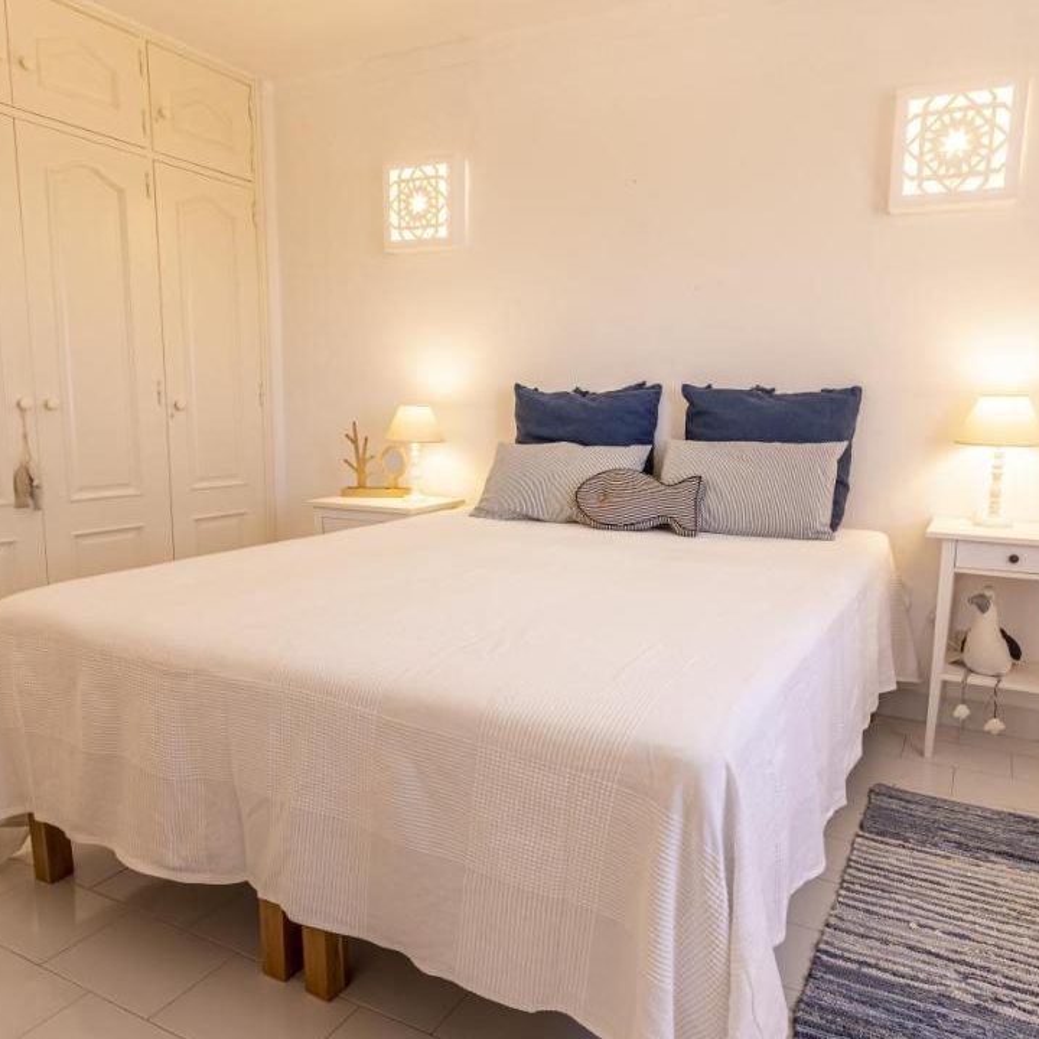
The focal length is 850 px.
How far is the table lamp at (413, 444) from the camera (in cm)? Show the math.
Opposite edges: (434, 409), (401, 485)
Real size ~ 35.2 cm
Size in pixels = sqrt((434 - 401)**2 + (485 - 409)**2) = 83 px
Depth = focal length * real size / size in pixels = 850 * 35.2 / 83 = 360.5 cm
